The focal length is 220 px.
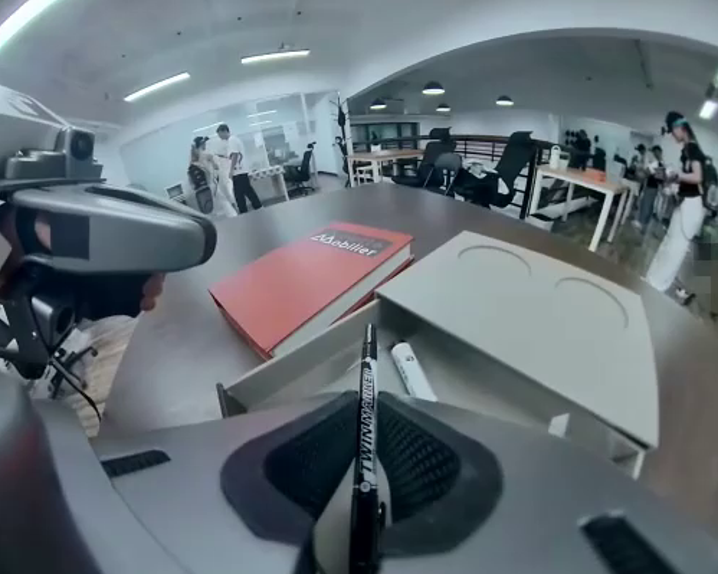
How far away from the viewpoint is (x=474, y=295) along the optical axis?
171 mm

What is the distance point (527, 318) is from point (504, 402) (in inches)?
2.63

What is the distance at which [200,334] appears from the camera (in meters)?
0.247

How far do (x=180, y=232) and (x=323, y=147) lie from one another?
611.4 centimetres

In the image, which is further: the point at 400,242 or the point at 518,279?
the point at 400,242

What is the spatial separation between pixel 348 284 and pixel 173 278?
1.419 ft

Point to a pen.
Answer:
(367, 373)

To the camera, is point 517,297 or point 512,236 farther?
point 512,236

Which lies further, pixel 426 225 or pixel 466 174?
pixel 466 174

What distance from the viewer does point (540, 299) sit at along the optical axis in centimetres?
15.5

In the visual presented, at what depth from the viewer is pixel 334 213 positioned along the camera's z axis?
582 millimetres

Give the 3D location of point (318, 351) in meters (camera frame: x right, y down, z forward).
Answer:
(-0.034, 0.054, 0.176)

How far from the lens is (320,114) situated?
4.450 meters

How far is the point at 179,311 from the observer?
0.966 feet

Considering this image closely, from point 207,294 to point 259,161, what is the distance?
17.436 ft

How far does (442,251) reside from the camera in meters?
0.238

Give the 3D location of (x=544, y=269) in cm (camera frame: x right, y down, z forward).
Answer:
(19.7, -1.9, 18.7)

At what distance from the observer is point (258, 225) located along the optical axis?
0.594 metres

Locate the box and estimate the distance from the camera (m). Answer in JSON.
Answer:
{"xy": [524, 321], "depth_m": 0.140}
